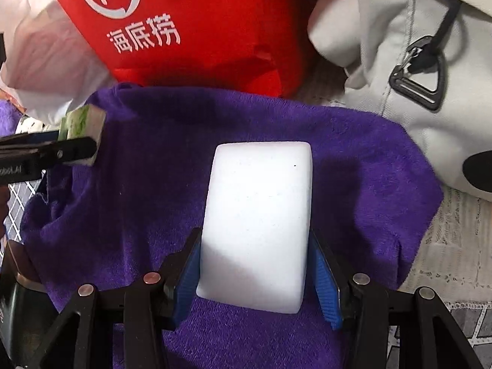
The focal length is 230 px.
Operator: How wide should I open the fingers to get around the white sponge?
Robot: 5.0 cm
